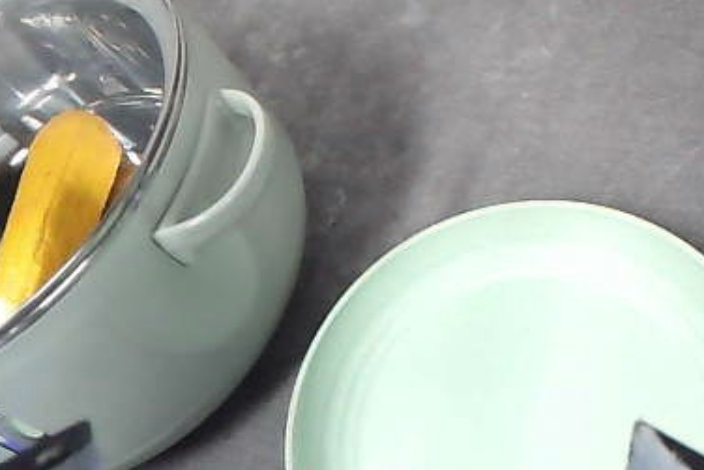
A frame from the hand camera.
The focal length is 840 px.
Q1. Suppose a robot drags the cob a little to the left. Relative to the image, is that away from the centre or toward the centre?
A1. Away from the centre

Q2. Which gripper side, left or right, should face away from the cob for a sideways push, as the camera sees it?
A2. Right

